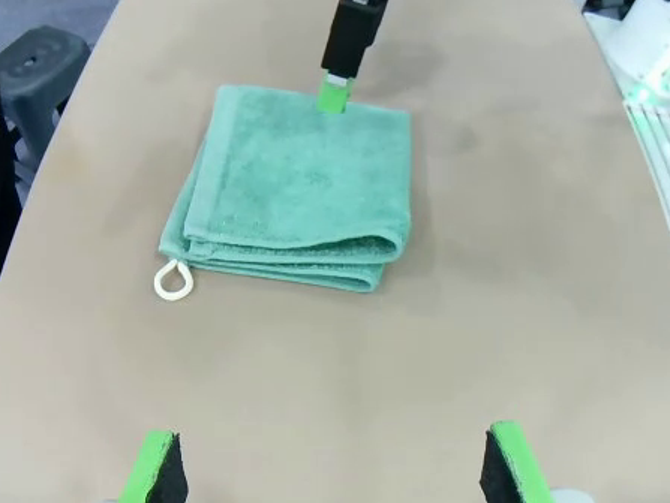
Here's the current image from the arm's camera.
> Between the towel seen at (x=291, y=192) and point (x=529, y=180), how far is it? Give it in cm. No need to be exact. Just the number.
22
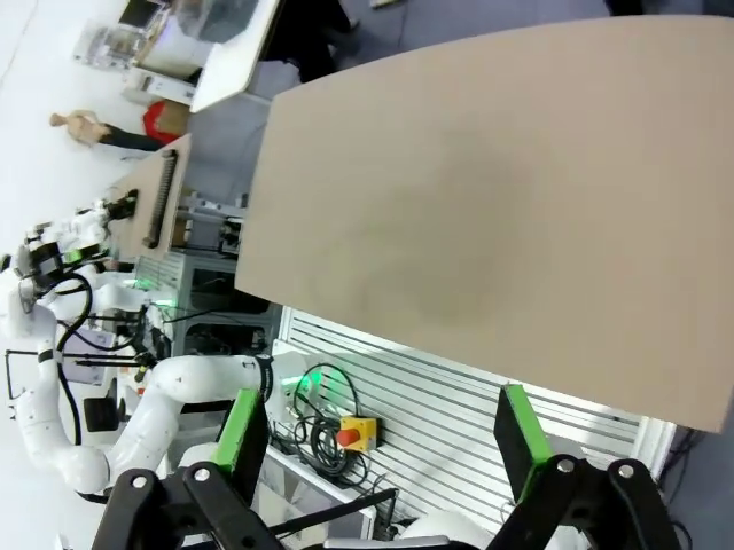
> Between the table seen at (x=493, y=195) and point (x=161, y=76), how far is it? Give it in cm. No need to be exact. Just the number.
463
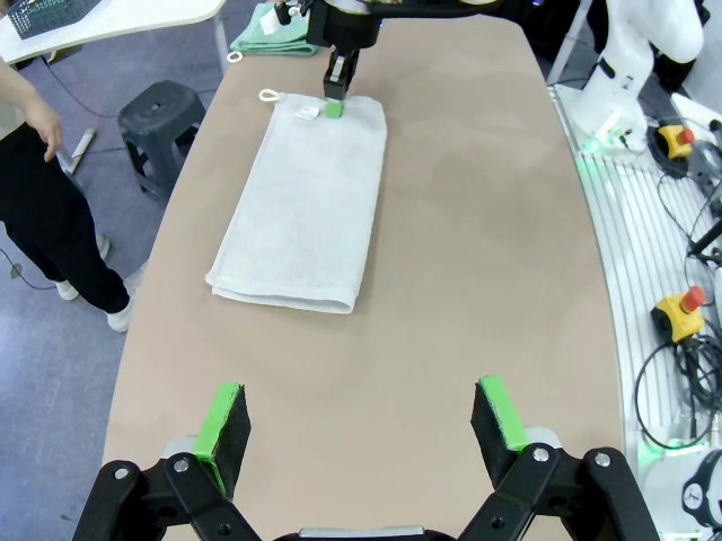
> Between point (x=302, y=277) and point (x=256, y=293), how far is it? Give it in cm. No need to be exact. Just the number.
6
